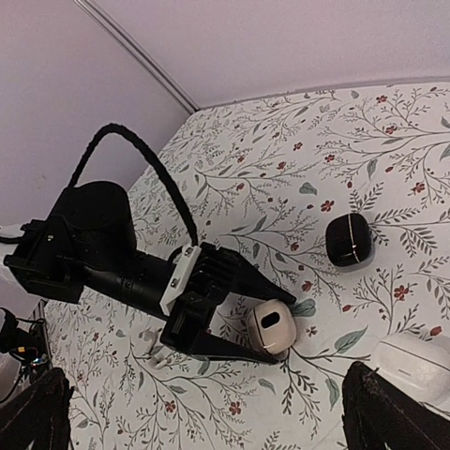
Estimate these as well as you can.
left/right shift for the white charging case at (x=413, y=365): Right: 0.141 m.
jaw tip to the small black case at (x=347, y=232) distance: 0.230 m.
remaining gripper advance to the white charging case at (x=413, y=365): 0.048 m.
vertical error from the gripper's centerline to the white charging case at (x=413, y=365), wrist view: Down: 0.070 m.
